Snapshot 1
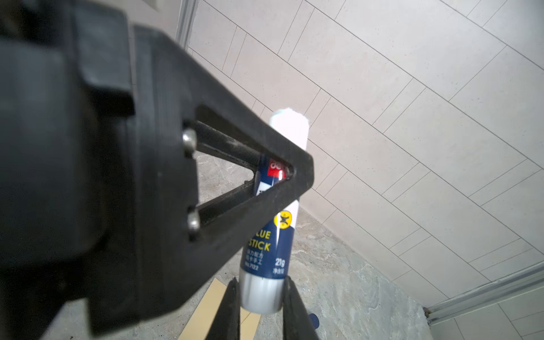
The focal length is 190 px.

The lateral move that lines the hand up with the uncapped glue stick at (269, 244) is five millimetres right.
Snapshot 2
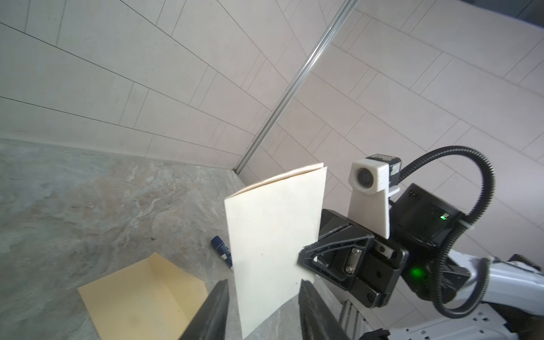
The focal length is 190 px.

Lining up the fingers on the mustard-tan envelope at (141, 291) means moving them two hundred eight millimetres left and two hundred twenty-one millimetres down.
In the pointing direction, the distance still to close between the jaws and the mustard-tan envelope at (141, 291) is one hundred fifty-six millimetres.
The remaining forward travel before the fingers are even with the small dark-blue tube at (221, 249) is three hundred four millimetres.
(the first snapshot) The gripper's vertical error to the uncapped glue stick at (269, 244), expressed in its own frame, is twenty-two millimetres up.
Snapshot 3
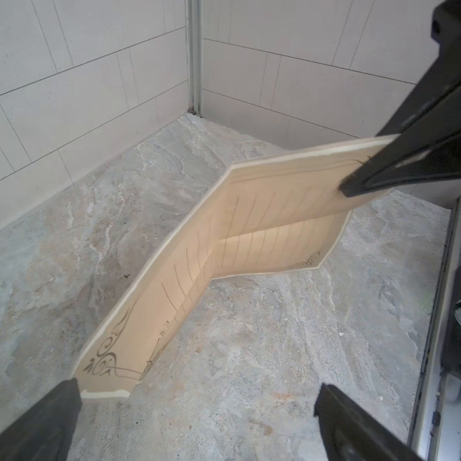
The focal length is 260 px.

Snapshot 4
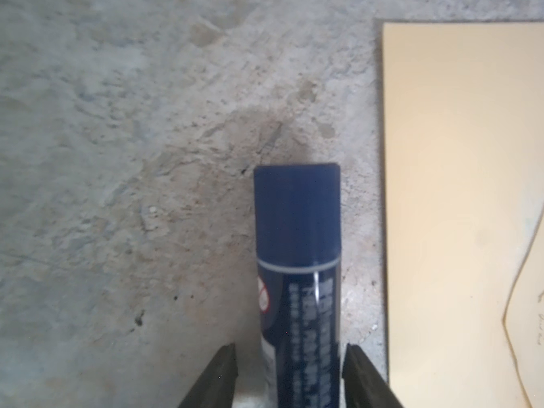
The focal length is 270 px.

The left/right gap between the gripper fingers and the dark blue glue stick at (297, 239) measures three millimetres right.
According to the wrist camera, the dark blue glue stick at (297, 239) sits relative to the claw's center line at forty-nine millimetres up.
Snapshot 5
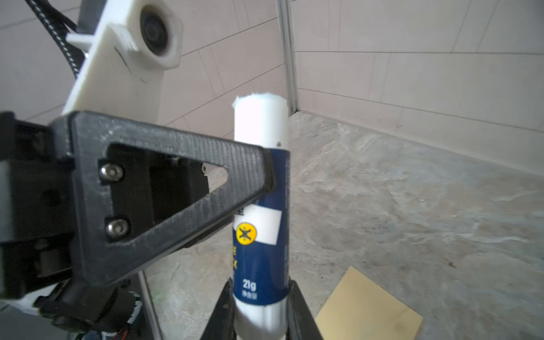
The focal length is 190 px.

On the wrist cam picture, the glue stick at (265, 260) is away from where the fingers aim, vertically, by twenty-eight millimetres up.
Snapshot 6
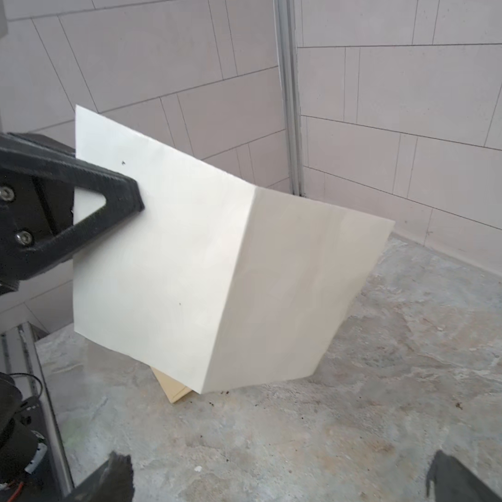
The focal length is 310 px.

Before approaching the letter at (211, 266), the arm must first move thirty-four millimetres left and twenty-seven millimetres up.
